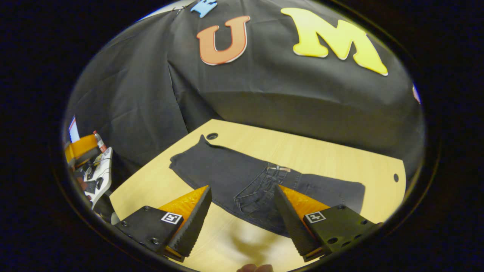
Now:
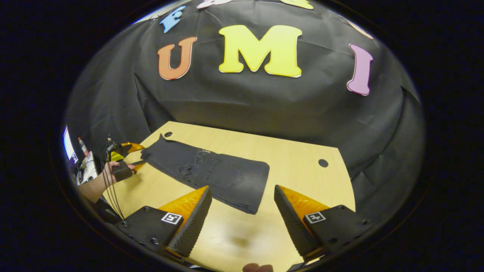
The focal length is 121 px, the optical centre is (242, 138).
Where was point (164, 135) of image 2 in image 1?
[206, 137]
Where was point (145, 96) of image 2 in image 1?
[180, 87]
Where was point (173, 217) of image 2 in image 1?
on the gripper
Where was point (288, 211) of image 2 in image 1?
on the gripper
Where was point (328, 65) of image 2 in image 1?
out of view
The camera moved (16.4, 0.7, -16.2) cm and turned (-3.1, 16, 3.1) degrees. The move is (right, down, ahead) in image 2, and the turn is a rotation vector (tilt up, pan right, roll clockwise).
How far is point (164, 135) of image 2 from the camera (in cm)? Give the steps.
Match in image 1: (206, 137)
Lens distortion: too large to triangulate
Depth ≈ 56.1 cm
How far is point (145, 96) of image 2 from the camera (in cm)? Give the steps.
Match in image 1: (180, 87)
Lens distortion: too large to triangulate
Depth ≈ 55.5 cm
